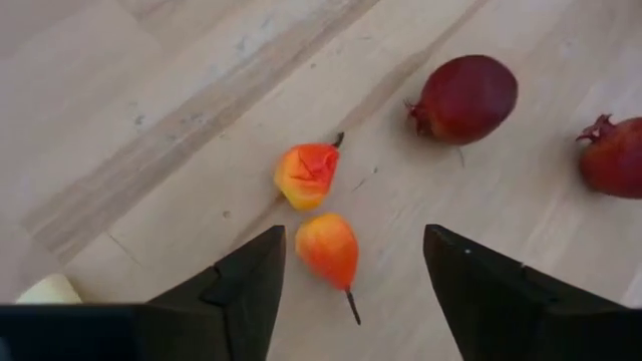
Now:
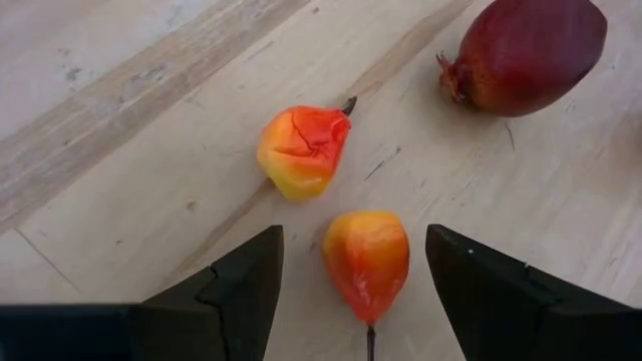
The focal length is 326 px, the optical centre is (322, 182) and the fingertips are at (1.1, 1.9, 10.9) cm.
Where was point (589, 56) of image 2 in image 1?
[503, 107]
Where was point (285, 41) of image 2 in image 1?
[290, 90]
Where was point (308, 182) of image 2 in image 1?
[310, 197]
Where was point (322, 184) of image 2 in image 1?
[320, 198]
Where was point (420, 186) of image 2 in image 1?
[393, 196]
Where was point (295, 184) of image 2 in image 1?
[301, 199]
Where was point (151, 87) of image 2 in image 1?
[195, 128]
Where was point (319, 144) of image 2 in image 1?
[317, 172]
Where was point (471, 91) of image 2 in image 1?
[430, 128]
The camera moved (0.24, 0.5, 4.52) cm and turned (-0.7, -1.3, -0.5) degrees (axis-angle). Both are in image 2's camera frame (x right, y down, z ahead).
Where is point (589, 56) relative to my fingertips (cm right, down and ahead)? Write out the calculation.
Same point in image 1: (503, 107)
Lens distortion: small
Without the rotation = (503, 107) rotated by (0.7, 1.3, 0.5) degrees = (514, 103)
Parallax in x = 514 − 589 = -75 px
Pixels from centre = 514 − 322 = 192 px
Depth = (focal length × move right − pixels from centre × move ahead) ÷ parallax = (326 × 0.24 − 192 × 4.52) ÷ (-75) = (78.24 − 867.84) ÷ (-75) = -789.6 ÷ (-75) = 10.5 cm
Right of the camera = (x − centre x) × depth ÷ focal length = (589 − 322) × 10.5 ÷ 326 = 8.6 cm
Down from the camera = (y − centre y) × depth ÷ focal length = (56 − 182) × 10.5 ÷ 326 = -4.1 cm
From the fingertips = (right, down, depth) − fingertips = (8.6, -4.1, 10.5) − (1.1, 1.9, 10.9) = (7.5, -6.0, -0.4) cm
Between the fingers? no
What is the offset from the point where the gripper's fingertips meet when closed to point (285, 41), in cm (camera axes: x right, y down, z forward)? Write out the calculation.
Same point in image 1: (290, 90)
Lens distortion: small
Without the rotation = (290, 90) rotated by (0.7, 1.3, 0.5) degrees = (298, 86)
Parallax in y = 86 − 41 = 45 px
Pixels from centre = 86 − 182 = -96 px
Depth = (focal length × move down − pixels from centre × move ahead) ÷ parallax = (326 × 0.5 − (-96) × 4.52) ÷ 45 = (163 − (-433.92)) ÷ 45 = 596.92 ÷ 45 = 13.3 cm
Right of the camera = (x − centre x) × depth ÷ focal length = (285 − 322) × 13.3 ÷ 326 = -1.5 cm
Down from the camera = (y − centre y) × depth ÷ focal length = (41 − 182) × 13.3 ÷ 326 = -5.8 cm
From the fingertips = (right, down, depth) − fingertips = (-1.5, -5.8, 13.3) − (1.1, 1.9, 10.9) = (-2.6, -7.7, 2.4) cm
Between the fingers? no
